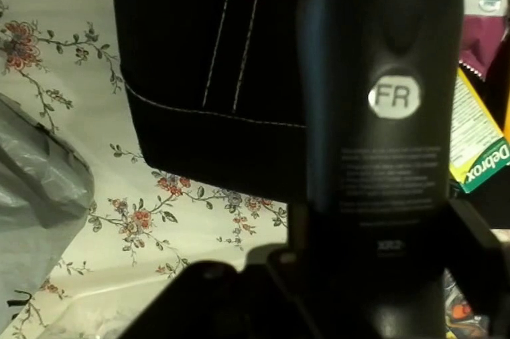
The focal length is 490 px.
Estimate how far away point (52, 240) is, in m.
0.38
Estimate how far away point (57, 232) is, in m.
0.39
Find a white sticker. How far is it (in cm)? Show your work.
Position in the image: (396, 91)
Edge pixels: (368, 97), (420, 97)
Apparent size = 420 - 368 = 52 px
Actual size ≈ 1.5 cm
Distance from the camera = focal length × actual size / apparent size = 490 × 1.5 / 52 = 14.1 cm
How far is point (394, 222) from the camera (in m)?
0.15
